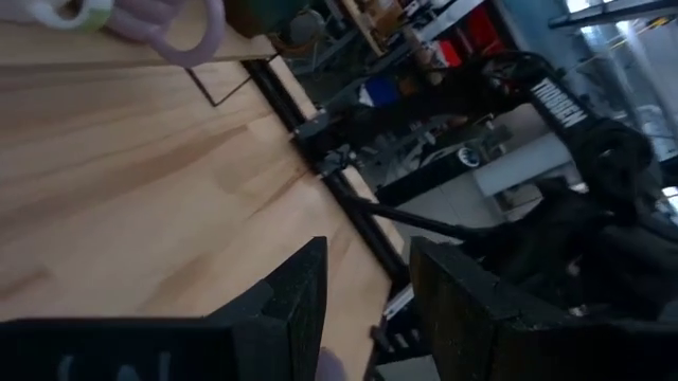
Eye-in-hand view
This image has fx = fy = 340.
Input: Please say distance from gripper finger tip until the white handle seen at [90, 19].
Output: 0.225m
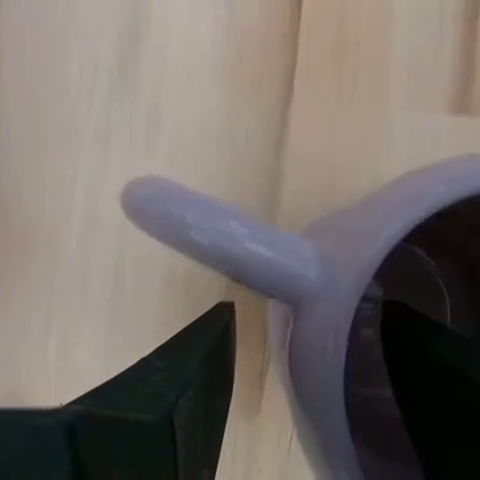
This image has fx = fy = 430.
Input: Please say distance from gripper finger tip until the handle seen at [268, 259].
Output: 0.033m
